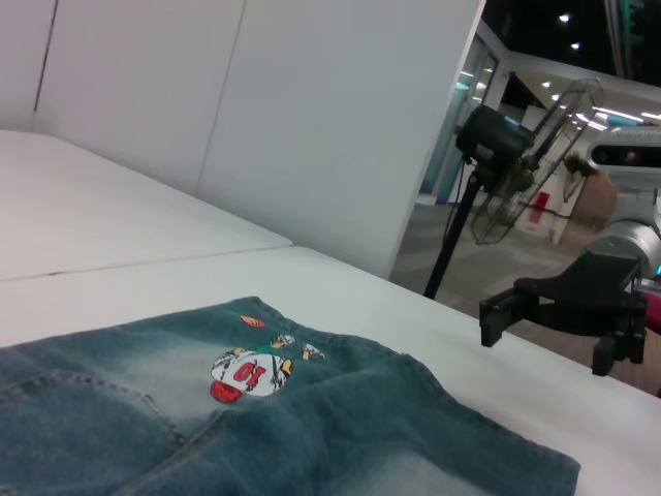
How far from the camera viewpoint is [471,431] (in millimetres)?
508

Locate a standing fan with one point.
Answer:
(515, 186)

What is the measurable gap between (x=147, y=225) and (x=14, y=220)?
0.18 meters

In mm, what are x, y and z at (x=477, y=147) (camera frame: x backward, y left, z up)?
(-1930, -470, 316)

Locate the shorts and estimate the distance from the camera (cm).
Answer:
(310,413), 42.4 cm

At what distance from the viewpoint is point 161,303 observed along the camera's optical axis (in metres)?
0.61

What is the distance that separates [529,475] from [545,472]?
1.8 centimetres

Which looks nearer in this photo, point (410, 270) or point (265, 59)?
point (265, 59)

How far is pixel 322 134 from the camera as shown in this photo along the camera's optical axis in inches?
41.98

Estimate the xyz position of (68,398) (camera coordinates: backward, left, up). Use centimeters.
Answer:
(-38.9, 15.6, -9.1)

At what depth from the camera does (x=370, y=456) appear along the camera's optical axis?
42.3cm

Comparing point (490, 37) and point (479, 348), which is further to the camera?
point (490, 37)

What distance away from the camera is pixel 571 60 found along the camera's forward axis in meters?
6.24

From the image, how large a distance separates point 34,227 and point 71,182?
282mm

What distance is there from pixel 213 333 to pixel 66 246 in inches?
9.30

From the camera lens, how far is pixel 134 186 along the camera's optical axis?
1.08 m

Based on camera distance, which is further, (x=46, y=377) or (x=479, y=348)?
(x=479, y=348)

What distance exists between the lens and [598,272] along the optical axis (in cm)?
52.6

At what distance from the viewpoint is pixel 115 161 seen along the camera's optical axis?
124.0cm
